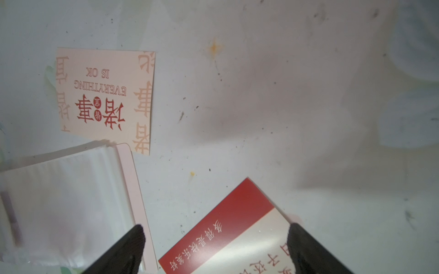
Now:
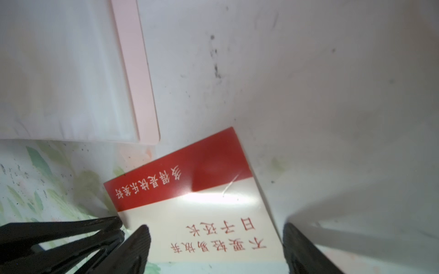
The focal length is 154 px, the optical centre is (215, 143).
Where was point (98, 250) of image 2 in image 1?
out of view
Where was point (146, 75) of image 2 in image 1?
[153, 231]
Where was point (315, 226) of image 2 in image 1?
out of view
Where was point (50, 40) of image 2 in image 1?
[98, 211]
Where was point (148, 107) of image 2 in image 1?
[155, 248]
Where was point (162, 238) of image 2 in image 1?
out of view
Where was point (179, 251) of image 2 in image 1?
out of view
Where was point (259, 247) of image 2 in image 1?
out of view
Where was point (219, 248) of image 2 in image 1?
out of view
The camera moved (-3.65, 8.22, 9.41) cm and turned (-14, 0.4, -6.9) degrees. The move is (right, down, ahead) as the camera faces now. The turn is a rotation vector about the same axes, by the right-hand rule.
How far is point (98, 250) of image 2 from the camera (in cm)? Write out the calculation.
Match in image 1: out of view, so can't triangulate
Depth ~ 14.4 cm
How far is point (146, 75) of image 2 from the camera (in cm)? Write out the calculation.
Match in image 1: (153, 231)
Lens distortion: small, but non-square pixels can throw off triangulation
Depth ~ 10.0 cm
